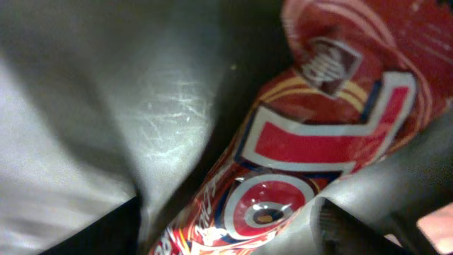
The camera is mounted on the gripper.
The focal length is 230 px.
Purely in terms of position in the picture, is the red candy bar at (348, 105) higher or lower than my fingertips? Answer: Higher.
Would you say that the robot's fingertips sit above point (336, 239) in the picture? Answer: Yes.
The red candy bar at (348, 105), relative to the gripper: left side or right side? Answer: Right.
